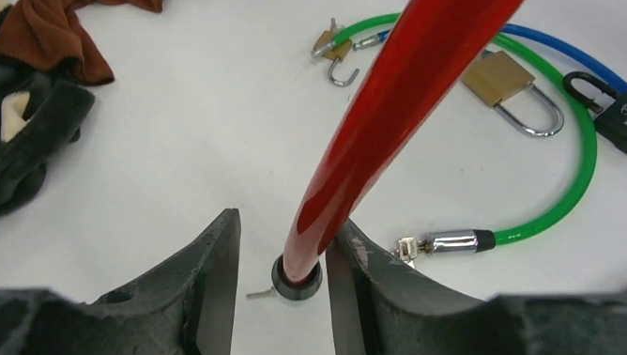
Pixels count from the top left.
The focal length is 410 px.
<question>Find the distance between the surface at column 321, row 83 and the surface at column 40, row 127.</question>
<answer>0.276 m</answer>
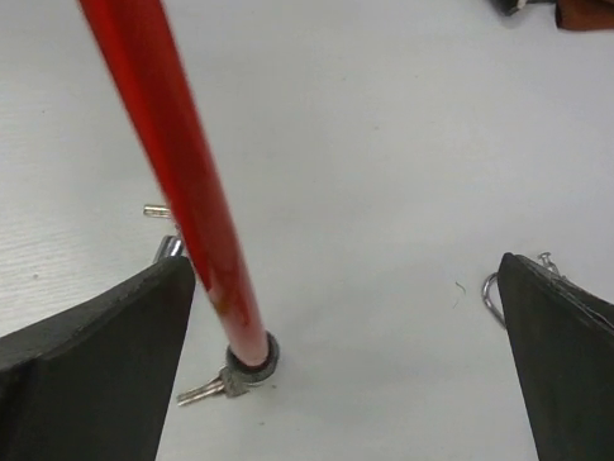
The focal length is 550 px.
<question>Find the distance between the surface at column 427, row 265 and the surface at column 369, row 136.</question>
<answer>0.098 m</answer>
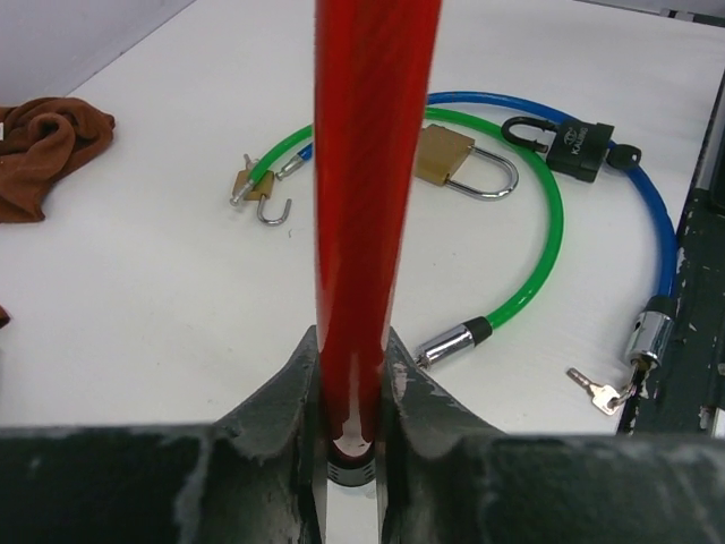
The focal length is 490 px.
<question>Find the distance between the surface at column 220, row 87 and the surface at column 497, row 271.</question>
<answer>0.412 m</answer>
